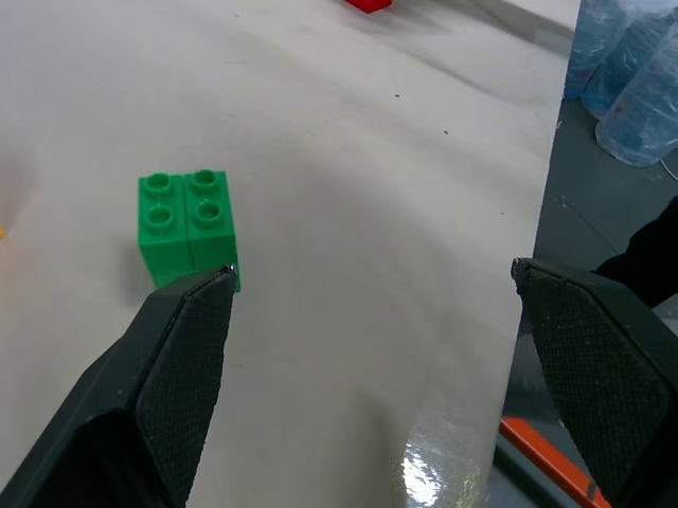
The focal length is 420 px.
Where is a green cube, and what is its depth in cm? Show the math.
Location: (186, 225)
Endpoints: (138, 233), (232, 218)
Span in pixels = √((232 - 138)² + (233 - 218)²) = 95 px
Actual span ≈ 3.0 cm
Depth = focal length × actual span / span in pixels = 420 × 3.0 / 95 = 13.3 cm
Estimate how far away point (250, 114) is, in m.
0.235
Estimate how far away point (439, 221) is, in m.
0.207
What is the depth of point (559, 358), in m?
0.082
